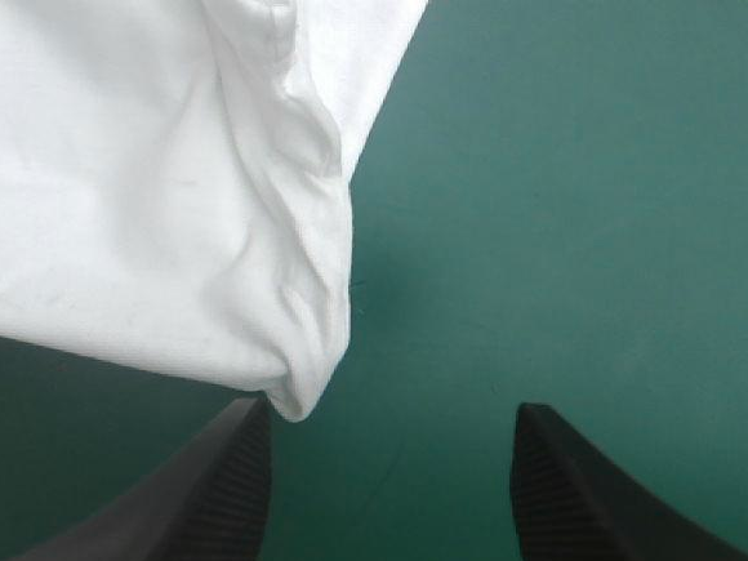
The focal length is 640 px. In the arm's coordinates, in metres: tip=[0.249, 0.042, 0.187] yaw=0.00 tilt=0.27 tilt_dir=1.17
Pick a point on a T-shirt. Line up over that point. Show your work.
T-shirt: at (141, 194)
Going straight down, the gripper lands at: (356, 336)
Error right in the image ≈ -0.070 m
Error up in the image ≈ 0.048 m
Image right, in the arm's axes = (cos(yaw), sin(yaw)) = (cos(0.00), sin(0.00)) = (1.000, 0.000)
Image up, in the arm's axes = (-sin(yaw), cos(yaw)) = (0.000, 1.000)
Move = error right × image right + error up × image up = -0.070 × (1.000, 0.000) + 0.048 × (0.000, 1.000) = (-0.070, 0.048) m
Target = tip + move = (0.249, 0.042) + (-0.070, 0.048) = (0.179, 0.090) m
Distance to move = √((-0.070)² + 0.048²) = 0.085 m
Lined up to begin with (within 0.02 m)? 0.085 ≥ 0.02, so no
